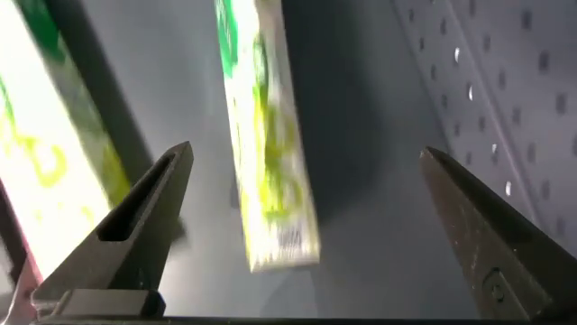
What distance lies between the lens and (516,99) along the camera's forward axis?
18.0 cm

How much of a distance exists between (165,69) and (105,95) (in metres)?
0.044

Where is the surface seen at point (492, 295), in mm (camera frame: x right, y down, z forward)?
(57, 36, 79)

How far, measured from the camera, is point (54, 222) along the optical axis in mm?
137

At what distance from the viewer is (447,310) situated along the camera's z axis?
23.4 cm

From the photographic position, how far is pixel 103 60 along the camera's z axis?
0.204 meters

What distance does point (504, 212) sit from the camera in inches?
3.28

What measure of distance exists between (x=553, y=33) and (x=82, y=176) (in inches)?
9.97

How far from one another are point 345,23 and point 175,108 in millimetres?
151

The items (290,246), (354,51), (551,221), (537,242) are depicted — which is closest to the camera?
(537,242)

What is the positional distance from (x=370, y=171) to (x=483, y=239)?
151mm

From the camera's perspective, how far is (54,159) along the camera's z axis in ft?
0.457

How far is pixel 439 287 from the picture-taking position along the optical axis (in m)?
0.234

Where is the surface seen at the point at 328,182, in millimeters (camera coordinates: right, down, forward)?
(34, 15, 228)

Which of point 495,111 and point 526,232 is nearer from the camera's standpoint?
point 526,232

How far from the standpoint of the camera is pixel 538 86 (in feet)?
0.544

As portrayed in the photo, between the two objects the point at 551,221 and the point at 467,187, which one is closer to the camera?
the point at 467,187

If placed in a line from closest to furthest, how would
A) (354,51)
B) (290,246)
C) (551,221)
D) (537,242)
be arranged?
(537,242)
(290,246)
(551,221)
(354,51)

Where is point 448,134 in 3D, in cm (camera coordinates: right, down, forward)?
(13.5, -2.4, 23.8)

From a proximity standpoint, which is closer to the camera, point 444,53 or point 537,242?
point 537,242

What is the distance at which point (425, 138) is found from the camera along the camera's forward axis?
23.9 centimetres

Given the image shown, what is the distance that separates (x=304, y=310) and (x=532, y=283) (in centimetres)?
17.9

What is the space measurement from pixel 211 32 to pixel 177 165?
0.153 meters
